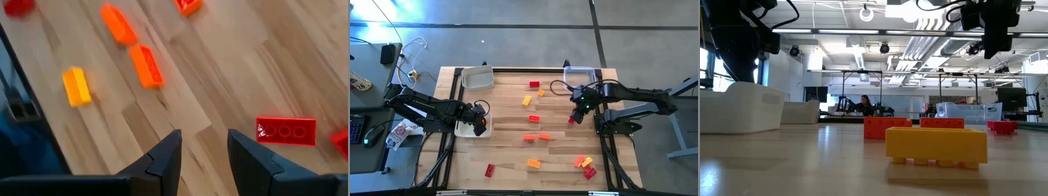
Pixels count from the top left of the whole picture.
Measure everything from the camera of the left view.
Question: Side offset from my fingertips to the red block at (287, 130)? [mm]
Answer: From here, 105 millimetres right.

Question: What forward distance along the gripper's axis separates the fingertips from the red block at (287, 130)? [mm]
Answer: Roughly 101 millimetres ahead of the tips.

